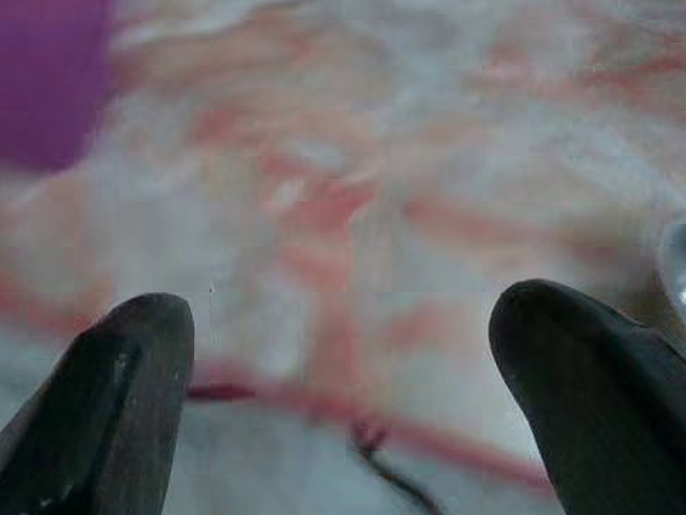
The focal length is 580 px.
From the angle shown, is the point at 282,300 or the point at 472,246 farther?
the point at 472,246

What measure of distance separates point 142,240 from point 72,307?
0.117ft

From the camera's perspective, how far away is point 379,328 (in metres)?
0.226

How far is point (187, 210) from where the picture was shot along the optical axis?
0.739 feet

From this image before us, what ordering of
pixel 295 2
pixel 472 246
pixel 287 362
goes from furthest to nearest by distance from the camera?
pixel 295 2 → pixel 472 246 → pixel 287 362

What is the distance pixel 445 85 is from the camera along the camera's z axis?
1.144 ft

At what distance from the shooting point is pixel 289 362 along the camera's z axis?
0.204 m

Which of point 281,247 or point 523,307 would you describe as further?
point 281,247

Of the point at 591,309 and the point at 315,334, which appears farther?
the point at 315,334

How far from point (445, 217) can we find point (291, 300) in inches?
3.79

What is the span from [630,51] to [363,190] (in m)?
0.335

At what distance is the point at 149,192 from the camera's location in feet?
0.735

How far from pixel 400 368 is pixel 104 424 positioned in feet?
0.556

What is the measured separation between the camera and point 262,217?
23.6 centimetres

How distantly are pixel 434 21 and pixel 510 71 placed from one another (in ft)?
0.200

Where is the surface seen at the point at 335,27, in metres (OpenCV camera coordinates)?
(-0.005, -0.136, 0.344)

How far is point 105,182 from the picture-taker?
0.219 meters

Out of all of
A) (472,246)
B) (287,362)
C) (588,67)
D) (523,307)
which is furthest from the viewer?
(588,67)

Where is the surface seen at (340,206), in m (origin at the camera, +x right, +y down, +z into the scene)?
(-0.001, -0.022, 0.256)

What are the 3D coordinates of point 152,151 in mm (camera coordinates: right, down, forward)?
(-80, -44, 237)

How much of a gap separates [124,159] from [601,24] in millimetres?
430

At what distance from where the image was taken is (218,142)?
0.253 meters

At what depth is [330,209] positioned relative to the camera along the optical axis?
253 millimetres
